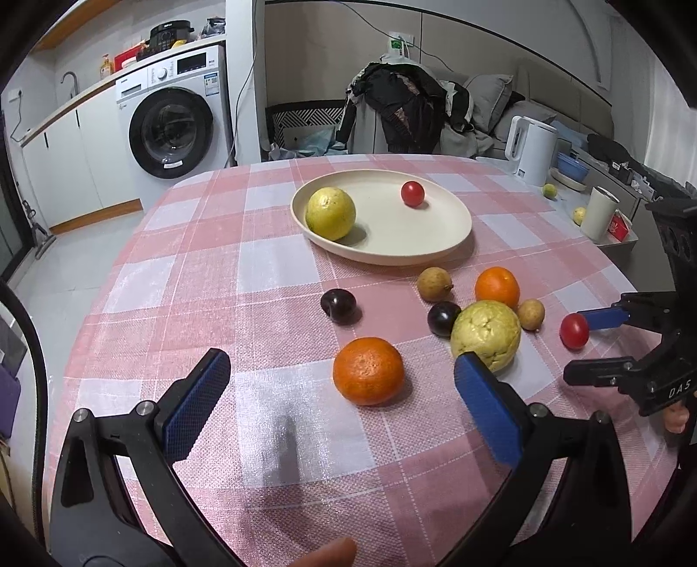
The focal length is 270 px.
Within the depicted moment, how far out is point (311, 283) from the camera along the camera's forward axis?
26.7 cm

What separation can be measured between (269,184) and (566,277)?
19.98 inches

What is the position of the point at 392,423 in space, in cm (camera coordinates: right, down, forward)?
(3.5, 10.5, 16.3)

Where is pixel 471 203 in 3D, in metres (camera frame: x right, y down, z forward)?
(0.229, -0.123, 0.420)

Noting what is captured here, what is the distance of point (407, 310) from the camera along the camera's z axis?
0.242 meters

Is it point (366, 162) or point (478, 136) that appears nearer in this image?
point (366, 162)

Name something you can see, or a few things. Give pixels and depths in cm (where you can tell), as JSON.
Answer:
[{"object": "washing machine", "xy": [171, 131], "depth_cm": 120.3}, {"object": "white counter", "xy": [65, 106]}, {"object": "tap", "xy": [75, 83]}, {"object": "white kettle", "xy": [529, 150], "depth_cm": 79.6}, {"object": "chair", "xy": [405, 109], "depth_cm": 117.3}]

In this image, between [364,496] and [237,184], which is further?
[237,184]

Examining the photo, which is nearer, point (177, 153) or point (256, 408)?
point (256, 408)

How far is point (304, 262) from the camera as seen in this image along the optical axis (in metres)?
0.292

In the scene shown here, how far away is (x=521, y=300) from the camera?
249 millimetres

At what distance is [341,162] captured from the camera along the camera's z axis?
54.7 cm

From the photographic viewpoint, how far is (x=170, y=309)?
233 mm

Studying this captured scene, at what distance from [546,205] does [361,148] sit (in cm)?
127.3

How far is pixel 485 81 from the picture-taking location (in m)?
1.385

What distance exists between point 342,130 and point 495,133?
3.650 ft

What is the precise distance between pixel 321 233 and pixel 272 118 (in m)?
2.069

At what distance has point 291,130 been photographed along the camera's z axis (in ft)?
6.445
